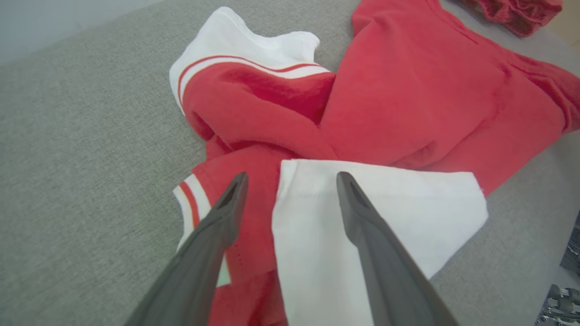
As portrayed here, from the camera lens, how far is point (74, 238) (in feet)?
0.39

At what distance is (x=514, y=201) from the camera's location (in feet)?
0.61

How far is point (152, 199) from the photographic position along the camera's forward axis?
133mm

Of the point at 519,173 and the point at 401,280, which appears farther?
the point at 519,173

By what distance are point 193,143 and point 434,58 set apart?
22.2 centimetres

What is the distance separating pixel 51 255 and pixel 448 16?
417mm

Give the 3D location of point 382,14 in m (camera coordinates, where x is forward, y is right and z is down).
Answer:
(0.200, 0.087, -0.150)

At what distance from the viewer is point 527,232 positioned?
179 millimetres

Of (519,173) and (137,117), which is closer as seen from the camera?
(137,117)

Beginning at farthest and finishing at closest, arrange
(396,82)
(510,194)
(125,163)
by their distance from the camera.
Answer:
(510,194), (396,82), (125,163)

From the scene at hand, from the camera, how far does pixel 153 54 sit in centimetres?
18.3

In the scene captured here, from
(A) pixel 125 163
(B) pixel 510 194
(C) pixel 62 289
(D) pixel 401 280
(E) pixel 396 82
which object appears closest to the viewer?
(D) pixel 401 280

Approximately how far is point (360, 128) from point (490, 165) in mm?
123

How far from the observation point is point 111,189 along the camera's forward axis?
0.432 feet

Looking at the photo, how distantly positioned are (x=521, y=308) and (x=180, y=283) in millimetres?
242

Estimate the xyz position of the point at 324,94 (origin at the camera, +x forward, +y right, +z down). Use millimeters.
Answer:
(158, 25, -57)

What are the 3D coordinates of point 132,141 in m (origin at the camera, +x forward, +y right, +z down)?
(0.146, -0.108, -0.021)

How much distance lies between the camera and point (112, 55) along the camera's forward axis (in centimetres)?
17.9

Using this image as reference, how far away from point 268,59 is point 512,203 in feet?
0.80

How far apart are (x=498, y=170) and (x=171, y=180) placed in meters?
0.25

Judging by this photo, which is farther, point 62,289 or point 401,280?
point 62,289

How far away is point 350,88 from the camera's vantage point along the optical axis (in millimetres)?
155

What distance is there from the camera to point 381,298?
0.205ft
